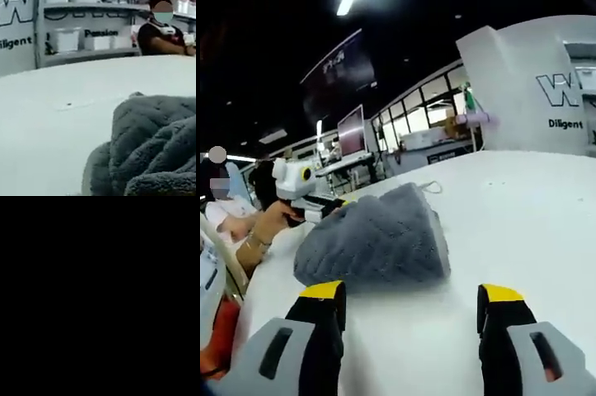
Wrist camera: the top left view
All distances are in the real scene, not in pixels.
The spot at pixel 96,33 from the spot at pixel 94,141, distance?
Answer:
271.7cm.
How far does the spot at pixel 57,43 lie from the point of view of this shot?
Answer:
215.5cm.
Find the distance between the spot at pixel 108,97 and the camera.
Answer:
43.5cm.
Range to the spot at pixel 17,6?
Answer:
219.3cm.
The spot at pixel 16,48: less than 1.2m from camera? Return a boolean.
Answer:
False
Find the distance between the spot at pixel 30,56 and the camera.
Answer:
245.7cm.
